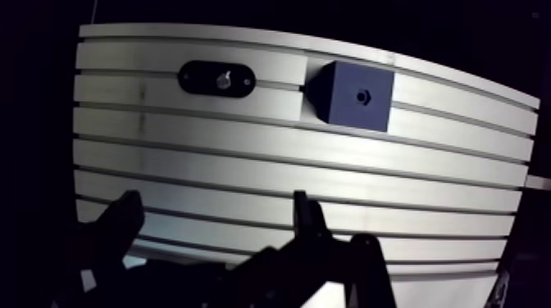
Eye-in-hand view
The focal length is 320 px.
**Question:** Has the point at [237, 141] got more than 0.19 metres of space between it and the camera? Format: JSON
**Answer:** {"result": true}

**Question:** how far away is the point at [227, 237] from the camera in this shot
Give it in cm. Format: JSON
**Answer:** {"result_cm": 45.9}

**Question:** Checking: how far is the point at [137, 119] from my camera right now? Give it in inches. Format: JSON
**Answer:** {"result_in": 16.4}

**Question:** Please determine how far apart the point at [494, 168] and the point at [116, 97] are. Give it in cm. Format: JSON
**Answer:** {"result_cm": 61.9}

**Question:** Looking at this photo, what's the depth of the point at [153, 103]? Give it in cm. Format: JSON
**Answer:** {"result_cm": 41.3}

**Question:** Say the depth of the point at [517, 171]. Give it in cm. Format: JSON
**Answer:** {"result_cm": 44.8}

